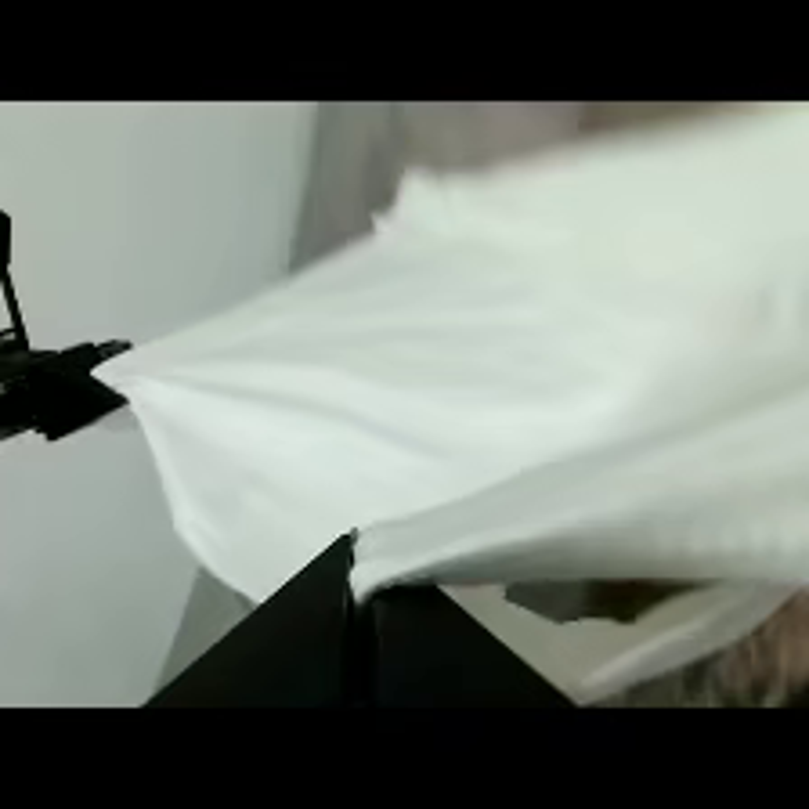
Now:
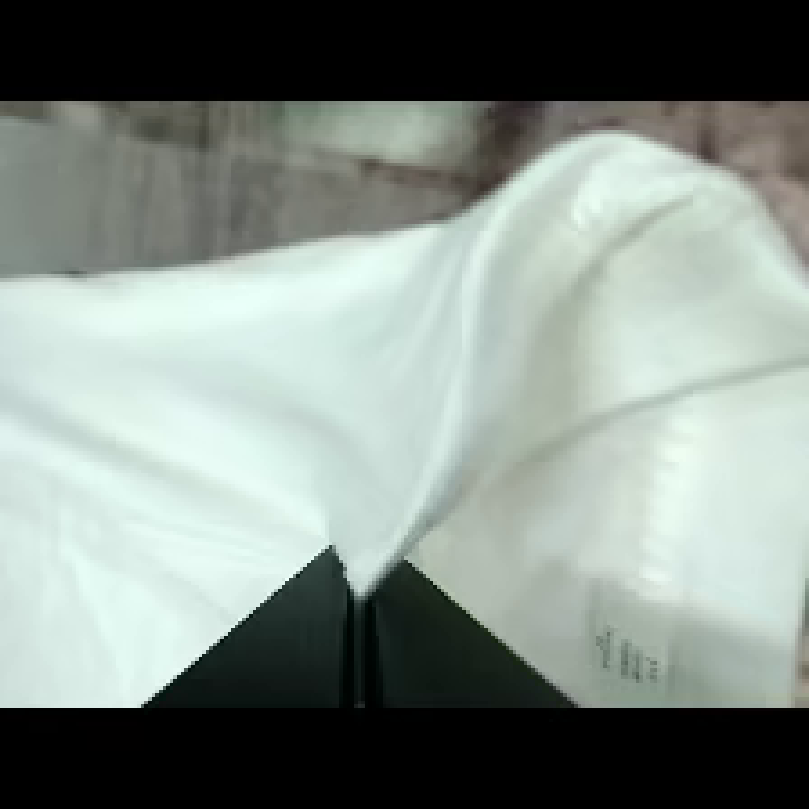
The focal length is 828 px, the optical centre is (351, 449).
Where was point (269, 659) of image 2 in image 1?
on the gripper
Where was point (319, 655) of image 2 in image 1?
on the gripper
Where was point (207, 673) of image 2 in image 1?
on the gripper
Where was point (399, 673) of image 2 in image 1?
on the gripper
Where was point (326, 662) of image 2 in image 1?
on the gripper
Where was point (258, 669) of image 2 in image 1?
on the gripper
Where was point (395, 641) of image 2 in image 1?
on the gripper
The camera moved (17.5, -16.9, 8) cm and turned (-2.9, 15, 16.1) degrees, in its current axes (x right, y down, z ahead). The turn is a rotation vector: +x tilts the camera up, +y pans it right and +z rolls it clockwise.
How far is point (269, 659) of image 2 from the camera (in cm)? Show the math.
Match in image 1: it moves with the camera, so can't triangulate
Estimated depth ≈ 13.4 cm
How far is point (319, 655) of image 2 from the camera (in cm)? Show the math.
Match in image 1: it moves with the camera, so can't triangulate
Estimated depth ≈ 13.6 cm
